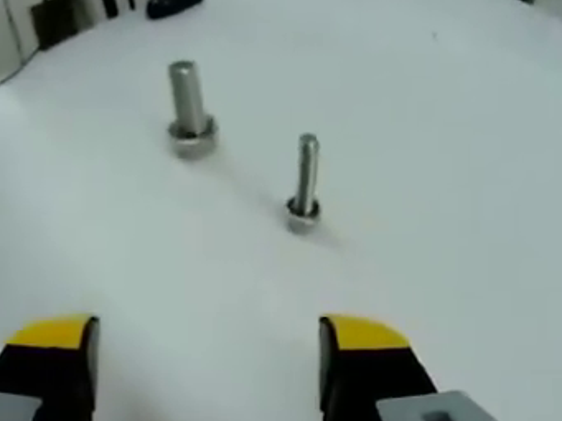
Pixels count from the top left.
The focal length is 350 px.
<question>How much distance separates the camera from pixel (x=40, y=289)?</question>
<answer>about 166 millimetres</answer>
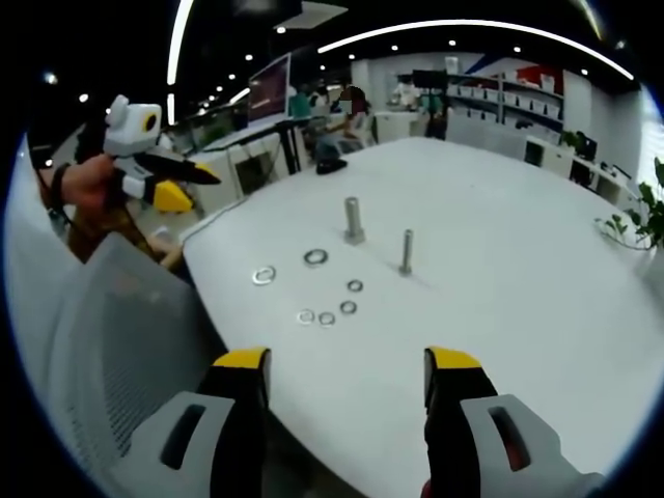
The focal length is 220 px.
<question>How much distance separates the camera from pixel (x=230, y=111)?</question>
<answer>about 3408 millimetres</answer>
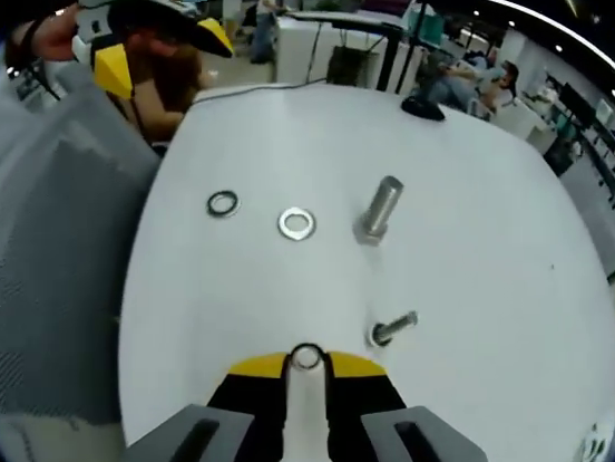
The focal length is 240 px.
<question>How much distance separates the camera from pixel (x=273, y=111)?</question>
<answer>about 356 millimetres</answer>
